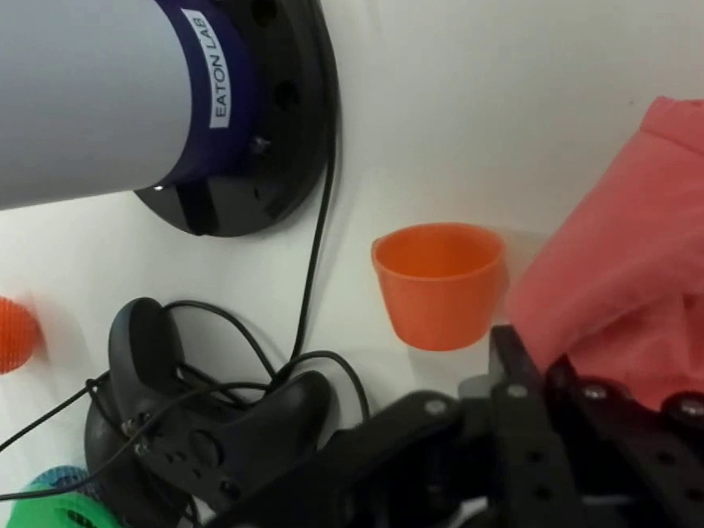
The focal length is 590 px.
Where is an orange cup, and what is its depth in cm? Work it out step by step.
Position in the image: (438, 259)
Edge pixels: (435, 223), (447, 350)
Apparent span = sqrt((447 - 435)^2 + (350 - 223)^2) = 128 px
Actual span ≈ 6.2 cm
Distance from the camera = focal length * actual span / apparent span = 590 * 6.2 / 128 = 28.6 cm
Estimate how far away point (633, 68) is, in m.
0.236
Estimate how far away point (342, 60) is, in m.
0.290
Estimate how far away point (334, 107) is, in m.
0.294
